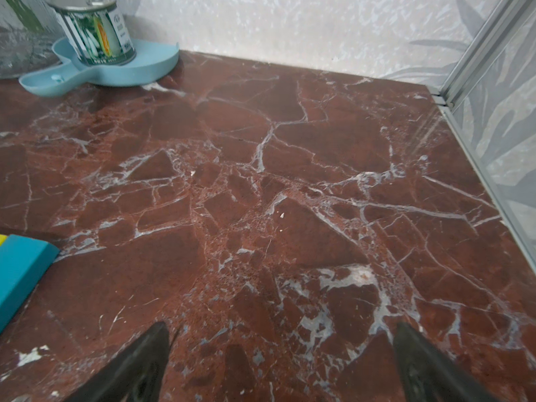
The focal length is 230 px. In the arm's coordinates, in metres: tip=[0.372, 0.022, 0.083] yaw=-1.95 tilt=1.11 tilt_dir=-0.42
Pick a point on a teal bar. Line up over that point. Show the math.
Teal bar: pixel (10, 277)
Where the gripper would land: (268, 352)
Offset right in the image ≈ -0.178 m
Offset up in the image ≈ 0.034 m
Image right, in the arm's axes = (cos(yaw), sin(yaw)) = (cos(-1.95), sin(-1.95)) = (-0.370, -0.929)
Image up, in the arm's axes = (-sin(yaw), cos(yaw)) = (0.929, -0.370)
Move = offset right · image right + offset up · image up = -0.178 · (-0.370, -0.929) + 0.034 · (0.929, -0.370) = (0.097, 0.153) m
Target = tip + move = (0.372, 0.022) + (0.097, 0.153) = (0.469, 0.175) m
Length of the move = √(0.097² + 0.153²) = 0.181 m
Lined up already (within 0.02 m)? 0.181 ≥ 0.02, so no
